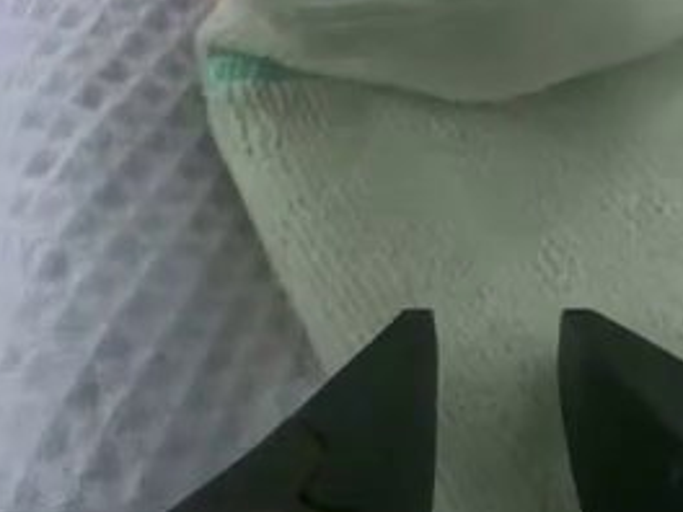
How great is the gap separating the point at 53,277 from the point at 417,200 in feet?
0.189

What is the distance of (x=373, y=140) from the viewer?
144 millimetres

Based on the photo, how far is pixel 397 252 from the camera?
13.7cm

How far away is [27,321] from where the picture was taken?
0.126 m

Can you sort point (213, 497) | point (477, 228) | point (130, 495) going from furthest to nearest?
1. point (477, 228)
2. point (130, 495)
3. point (213, 497)

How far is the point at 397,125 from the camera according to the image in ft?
0.473

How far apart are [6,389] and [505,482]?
0.235 ft

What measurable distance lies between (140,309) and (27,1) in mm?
71

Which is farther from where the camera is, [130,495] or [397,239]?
[397,239]

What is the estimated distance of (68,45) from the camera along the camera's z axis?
151 mm

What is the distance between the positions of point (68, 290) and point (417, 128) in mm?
62

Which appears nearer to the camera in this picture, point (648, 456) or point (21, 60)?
point (648, 456)

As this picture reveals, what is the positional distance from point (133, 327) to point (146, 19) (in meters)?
0.061

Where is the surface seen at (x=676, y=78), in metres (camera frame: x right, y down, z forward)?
(0.060, -0.032, 0.144)

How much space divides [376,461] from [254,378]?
0.064 metres

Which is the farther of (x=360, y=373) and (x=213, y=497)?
(x=360, y=373)

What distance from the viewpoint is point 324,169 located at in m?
0.142

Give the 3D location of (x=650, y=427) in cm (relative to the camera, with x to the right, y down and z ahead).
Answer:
(2.7, 1.5, 7.3)

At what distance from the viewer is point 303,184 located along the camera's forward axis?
141 millimetres

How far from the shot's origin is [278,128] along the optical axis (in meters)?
0.144

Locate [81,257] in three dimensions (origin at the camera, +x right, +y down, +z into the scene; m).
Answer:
(-0.038, 0.000, 0.129)

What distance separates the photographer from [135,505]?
11.6 centimetres

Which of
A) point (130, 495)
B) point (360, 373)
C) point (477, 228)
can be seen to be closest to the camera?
point (360, 373)
